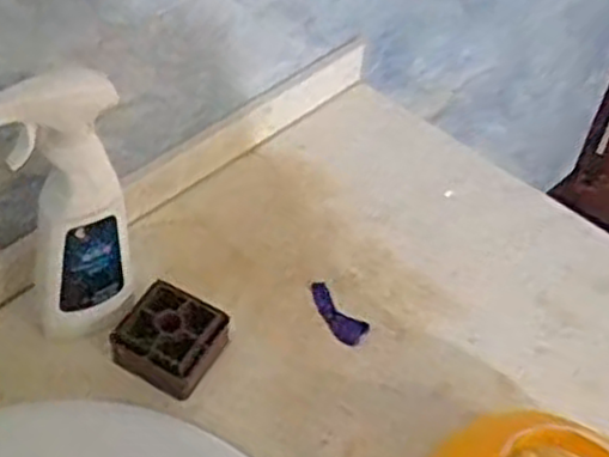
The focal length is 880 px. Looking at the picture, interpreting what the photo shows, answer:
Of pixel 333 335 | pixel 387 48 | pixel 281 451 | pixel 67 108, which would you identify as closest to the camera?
pixel 67 108

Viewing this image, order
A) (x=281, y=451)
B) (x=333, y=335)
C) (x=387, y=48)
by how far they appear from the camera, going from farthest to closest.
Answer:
1. (x=387, y=48)
2. (x=333, y=335)
3. (x=281, y=451)

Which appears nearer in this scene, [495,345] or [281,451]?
[281,451]

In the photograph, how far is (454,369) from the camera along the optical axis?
2.652ft

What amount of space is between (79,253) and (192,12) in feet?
0.844

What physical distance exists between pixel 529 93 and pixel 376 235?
874mm

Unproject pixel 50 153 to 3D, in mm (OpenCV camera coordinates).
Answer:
(-184, -55, 623)

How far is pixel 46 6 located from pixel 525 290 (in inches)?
20.20

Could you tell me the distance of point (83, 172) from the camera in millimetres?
648

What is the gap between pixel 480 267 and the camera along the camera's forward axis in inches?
35.07

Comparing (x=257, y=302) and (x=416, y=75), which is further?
(x=416, y=75)

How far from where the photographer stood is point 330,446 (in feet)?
2.394

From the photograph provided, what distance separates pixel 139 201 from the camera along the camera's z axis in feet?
2.869

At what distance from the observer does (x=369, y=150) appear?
3.278 ft

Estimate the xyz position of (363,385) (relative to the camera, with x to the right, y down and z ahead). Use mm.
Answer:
(47, 134, 777)

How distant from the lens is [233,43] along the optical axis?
893 millimetres

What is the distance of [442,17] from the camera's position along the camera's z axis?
1.253 meters

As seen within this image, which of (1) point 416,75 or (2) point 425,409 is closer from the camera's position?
(2) point 425,409

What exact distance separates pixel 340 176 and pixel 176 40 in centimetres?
25.0

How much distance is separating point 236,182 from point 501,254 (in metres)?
0.270

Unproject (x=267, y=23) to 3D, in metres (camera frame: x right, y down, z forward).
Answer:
(-0.039, -0.214, 0.922)

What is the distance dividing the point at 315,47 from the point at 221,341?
0.405 metres

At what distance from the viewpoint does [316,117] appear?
1.024 meters
